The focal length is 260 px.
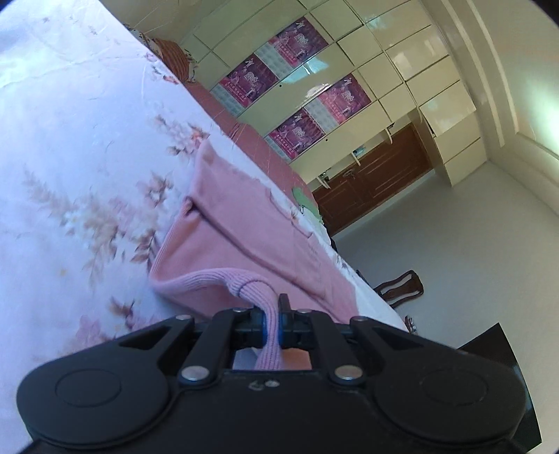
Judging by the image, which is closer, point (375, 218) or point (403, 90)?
point (403, 90)

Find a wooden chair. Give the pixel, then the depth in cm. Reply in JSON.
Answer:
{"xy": [401, 286], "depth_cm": 248.9}

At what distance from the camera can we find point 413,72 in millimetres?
1923

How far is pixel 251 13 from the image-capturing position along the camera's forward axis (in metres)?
1.631

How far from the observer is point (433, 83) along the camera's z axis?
77.25 inches

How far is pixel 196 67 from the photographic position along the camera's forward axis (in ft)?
6.229

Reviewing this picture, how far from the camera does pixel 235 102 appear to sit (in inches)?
85.57

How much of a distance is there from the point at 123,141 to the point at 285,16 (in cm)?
229.1

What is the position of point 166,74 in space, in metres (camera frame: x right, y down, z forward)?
(-0.228, -0.347, 0.444)

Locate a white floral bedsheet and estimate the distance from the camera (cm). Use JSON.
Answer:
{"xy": [70, 147], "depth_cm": 18.9}

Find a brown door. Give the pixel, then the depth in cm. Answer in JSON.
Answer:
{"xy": [370, 185], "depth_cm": 322.9}

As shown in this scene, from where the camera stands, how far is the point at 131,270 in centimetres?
19.3

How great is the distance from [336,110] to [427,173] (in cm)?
178.5

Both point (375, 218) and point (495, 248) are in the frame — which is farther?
point (375, 218)

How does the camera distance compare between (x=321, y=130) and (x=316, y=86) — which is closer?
(x=316, y=86)

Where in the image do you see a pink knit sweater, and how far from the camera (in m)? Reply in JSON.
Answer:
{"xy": [241, 224], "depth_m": 0.379}

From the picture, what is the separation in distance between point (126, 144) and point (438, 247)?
2.973 m

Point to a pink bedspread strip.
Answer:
(251,140)

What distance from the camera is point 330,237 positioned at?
3.734 metres

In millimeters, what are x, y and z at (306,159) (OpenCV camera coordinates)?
(339, -792, 2587)

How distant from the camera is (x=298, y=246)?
50.9 cm

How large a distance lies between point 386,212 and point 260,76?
7.918ft
